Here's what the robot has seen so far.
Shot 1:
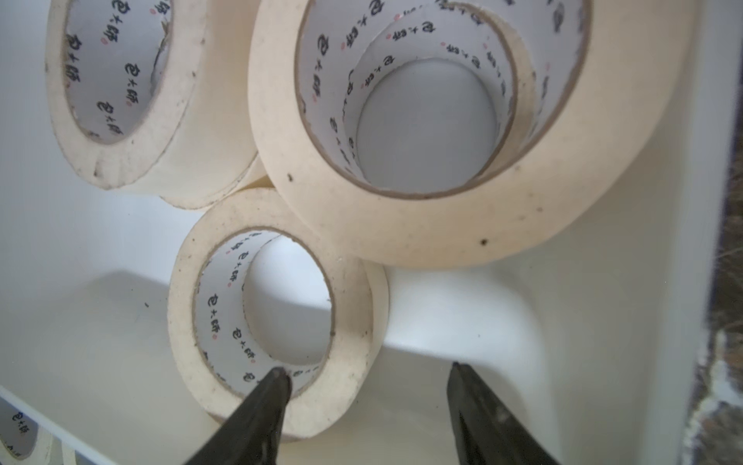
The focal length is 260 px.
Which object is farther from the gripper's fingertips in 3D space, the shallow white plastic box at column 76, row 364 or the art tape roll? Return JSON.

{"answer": "shallow white plastic box"}

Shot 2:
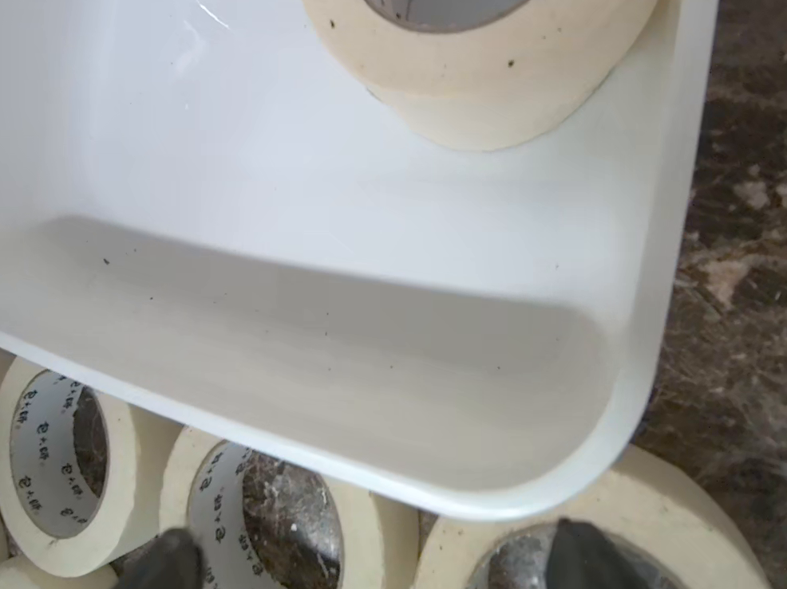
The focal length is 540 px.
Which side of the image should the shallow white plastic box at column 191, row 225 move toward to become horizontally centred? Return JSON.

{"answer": "right"}

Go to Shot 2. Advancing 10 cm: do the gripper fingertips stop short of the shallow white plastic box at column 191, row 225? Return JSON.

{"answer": true}

